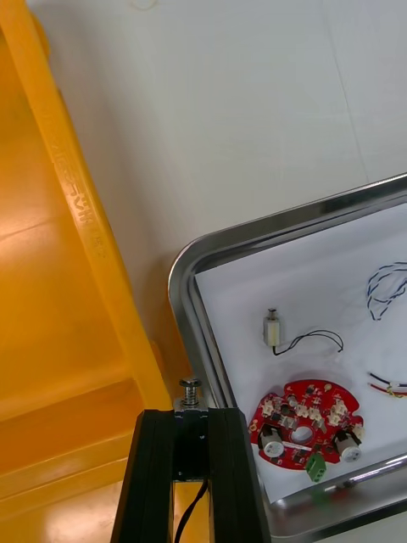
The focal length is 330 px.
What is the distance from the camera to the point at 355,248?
264 mm

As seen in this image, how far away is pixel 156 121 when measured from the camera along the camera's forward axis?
0.802ft

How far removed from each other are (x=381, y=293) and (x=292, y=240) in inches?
3.47

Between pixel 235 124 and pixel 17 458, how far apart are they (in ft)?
0.897

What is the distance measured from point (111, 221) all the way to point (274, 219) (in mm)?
119

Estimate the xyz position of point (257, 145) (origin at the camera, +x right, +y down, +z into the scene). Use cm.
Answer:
(4.7, -8.9, 25.1)

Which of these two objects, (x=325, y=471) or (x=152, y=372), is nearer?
(x=152, y=372)

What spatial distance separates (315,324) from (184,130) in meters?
0.183

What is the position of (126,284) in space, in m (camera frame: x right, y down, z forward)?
(-0.040, 0.012, 0.192)

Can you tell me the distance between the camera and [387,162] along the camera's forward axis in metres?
0.259

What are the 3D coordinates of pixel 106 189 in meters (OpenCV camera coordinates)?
(-0.066, -0.055, 0.248)

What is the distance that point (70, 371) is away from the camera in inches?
10.31

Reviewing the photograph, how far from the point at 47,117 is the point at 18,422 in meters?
0.223

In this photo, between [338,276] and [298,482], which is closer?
[338,276]

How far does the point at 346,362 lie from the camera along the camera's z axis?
275mm

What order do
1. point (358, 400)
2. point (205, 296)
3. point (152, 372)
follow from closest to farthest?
1. point (152, 372)
2. point (205, 296)
3. point (358, 400)

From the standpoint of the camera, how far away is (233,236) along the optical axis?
0.228 m

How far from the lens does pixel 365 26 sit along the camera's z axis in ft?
0.803

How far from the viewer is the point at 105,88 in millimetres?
239

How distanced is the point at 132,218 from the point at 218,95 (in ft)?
0.364

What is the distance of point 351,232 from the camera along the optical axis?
0.262 meters

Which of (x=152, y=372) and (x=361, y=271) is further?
(x=361, y=271)

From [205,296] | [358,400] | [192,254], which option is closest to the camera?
[192,254]
